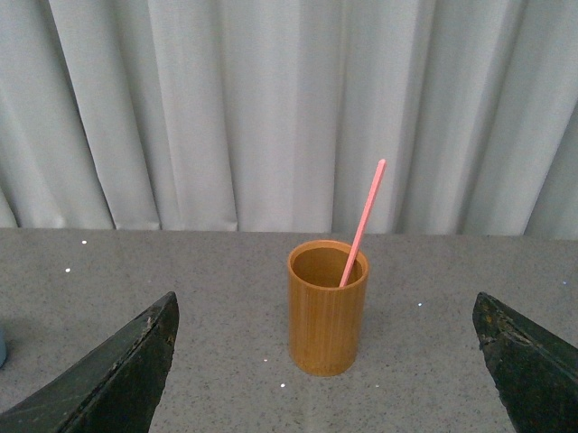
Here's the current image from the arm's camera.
Seen from the camera, the spot at (x=397, y=331) lies at a depth of 17.8 in.
Of the spot at (x=290, y=365) and the holder @ (x=327, y=311), the one sitting further away is the spot at (x=290, y=365).
Ranking the spot at (x=105, y=41) and the spot at (x=517, y=318) by depth, the farther comes out as the spot at (x=105, y=41).
The direct distance between the holder @ (x=327, y=311) and the spot at (x=290, y=365) works out to 4.2 in.
The segment joining the spot at (x=517, y=318) and the spot at (x=395, y=29) has a length of 20.0 in.
The Euclidean distance from the spot at (x=388, y=85) to the spot at (x=397, y=331) measures 13.8 in.
The spot at (x=395, y=29) is at a depth of 19.4 in.
The additional distance from the camera to the spot at (x=47, y=209), beyond the spot at (x=388, y=85), is 4.8 in.
